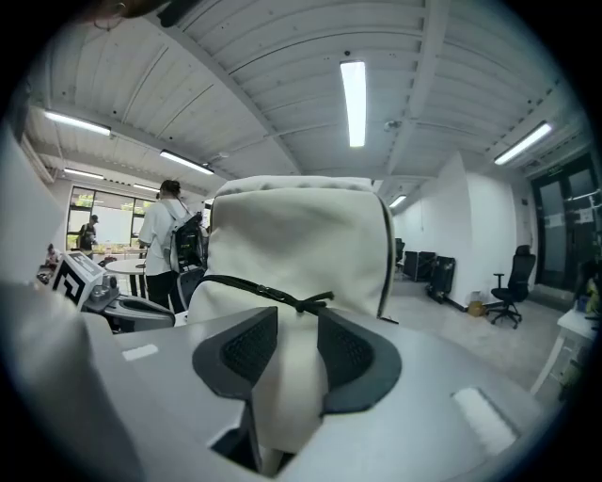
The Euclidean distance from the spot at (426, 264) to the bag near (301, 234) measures twelve feet.
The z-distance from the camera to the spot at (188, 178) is eleven feet.
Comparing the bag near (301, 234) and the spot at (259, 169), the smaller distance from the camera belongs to the bag near (301, 234).
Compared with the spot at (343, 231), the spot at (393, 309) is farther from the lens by six feet.
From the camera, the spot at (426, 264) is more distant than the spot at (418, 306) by two feet.
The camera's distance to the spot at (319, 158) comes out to nine feet.
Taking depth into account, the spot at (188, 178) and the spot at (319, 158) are twelve feet apart.
